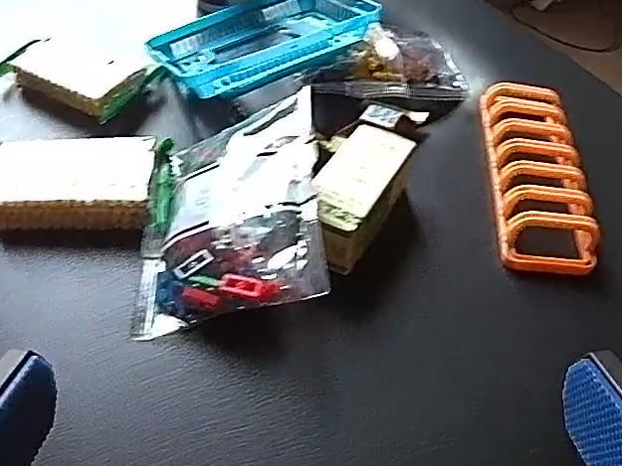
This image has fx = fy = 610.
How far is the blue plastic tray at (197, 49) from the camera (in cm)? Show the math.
Physical size ~ 13.8 cm
Opposite edges: (170, 72), (376, 2)
Size in pixels = sqrt((376 - 170)**2 + (72 - 2)**2) = 218 px
Depth = focal length * physical size / size in pixels = 610 * 13.8 / 218 = 38.6 cm
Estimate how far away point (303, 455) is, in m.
0.21
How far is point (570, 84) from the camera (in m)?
0.42
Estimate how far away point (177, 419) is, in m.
0.22
